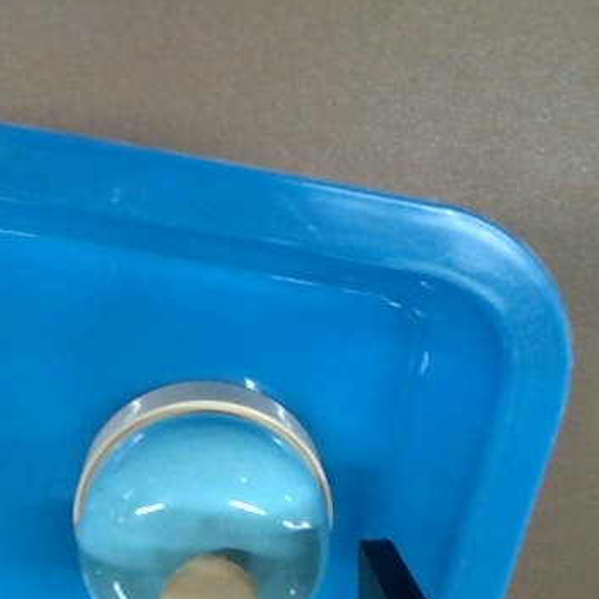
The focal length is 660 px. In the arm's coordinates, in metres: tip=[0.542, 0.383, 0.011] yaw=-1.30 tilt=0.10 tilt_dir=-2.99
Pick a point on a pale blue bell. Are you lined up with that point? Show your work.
Pale blue bell: at (203, 524)
Where the gripper would land: (163, 553)
Gap right in the picture ≈ 0.010 m
Gap up in the picture ≈ 0.022 m
Picture right, in the arm's axes = (cos(yaw), sin(yaw)) = (cos(-1.30), sin(-1.30)) = (0.267, -0.964)
Picture up, in the arm's axes = (-sin(yaw), cos(yaw)) = (0.964, 0.267)
Move = gap right × picture right + gap up × picture up = 0.010 × (0.267, -0.964) + 0.022 × (0.964, 0.267) = (0.024, -0.004) m
New position = tip + move = (0.542, 0.383) + (0.024, -0.004) = (0.566, 0.379) m
Distance to move = √(0.024² + (-0.004)²) = 0.024 m
Lined up (within 0.02 m)? 0.024 ≥ 0.02, so no
